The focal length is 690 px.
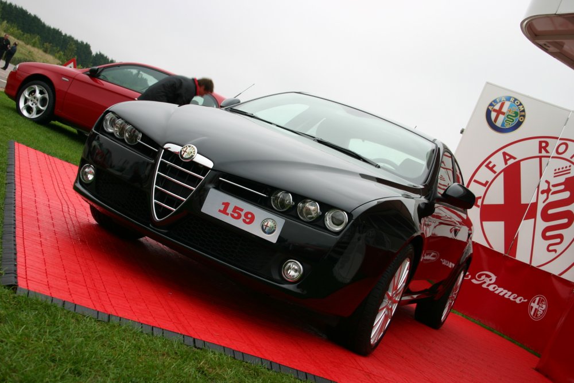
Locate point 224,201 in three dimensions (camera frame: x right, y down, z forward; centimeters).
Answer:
(-35, 5, 381)

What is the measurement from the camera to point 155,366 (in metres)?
2.79

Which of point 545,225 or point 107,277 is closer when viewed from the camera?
point 107,277

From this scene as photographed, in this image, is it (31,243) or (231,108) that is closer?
(31,243)

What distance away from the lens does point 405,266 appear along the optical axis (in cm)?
439

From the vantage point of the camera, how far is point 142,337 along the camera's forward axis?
3.06 meters

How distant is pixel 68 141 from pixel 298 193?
8.15 m

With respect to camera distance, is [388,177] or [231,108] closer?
[388,177]

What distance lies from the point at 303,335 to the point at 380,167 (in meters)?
1.28

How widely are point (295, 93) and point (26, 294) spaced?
352 centimetres

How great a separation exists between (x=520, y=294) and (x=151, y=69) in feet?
23.1

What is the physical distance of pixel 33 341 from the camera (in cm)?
262

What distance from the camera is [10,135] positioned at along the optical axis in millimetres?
8727

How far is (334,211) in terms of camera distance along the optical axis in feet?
12.2

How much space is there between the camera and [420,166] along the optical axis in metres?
5.04

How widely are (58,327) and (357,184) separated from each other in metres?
1.87

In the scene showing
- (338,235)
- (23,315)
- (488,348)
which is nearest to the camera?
(23,315)

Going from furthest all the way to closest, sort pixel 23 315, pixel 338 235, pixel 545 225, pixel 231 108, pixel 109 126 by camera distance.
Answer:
1. pixel 545 225
2. pixel 231 108
3. pixel 109 126
4. pixel 338 235
5. pixel 23 315

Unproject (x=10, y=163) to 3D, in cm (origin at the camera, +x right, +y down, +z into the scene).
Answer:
(-252, -26, 625)

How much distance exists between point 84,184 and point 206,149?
1.03m

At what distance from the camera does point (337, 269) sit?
3.74m

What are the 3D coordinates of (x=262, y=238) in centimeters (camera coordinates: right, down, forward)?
(-13, 26, 373)

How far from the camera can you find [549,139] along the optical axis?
31.6ft
